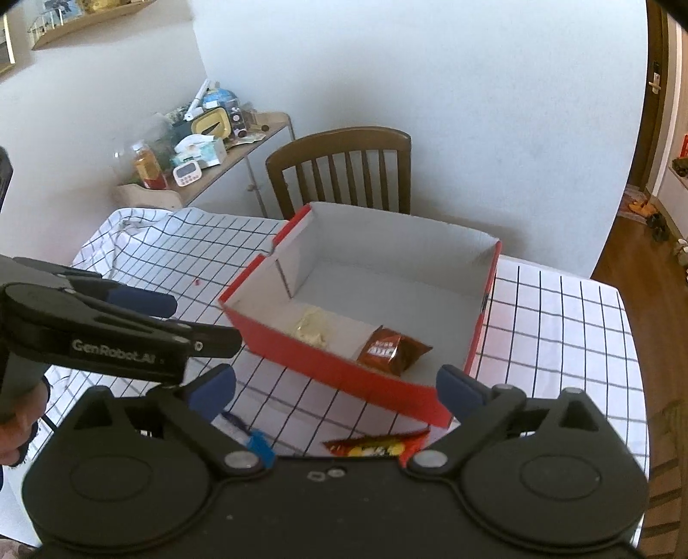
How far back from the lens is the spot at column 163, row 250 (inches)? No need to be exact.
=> 26
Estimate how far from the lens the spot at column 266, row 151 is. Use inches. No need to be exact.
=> 40
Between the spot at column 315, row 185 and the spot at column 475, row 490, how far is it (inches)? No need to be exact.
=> 42
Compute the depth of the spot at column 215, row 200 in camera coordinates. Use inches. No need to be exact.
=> 33
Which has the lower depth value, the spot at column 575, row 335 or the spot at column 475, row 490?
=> spot at column 475, row 490
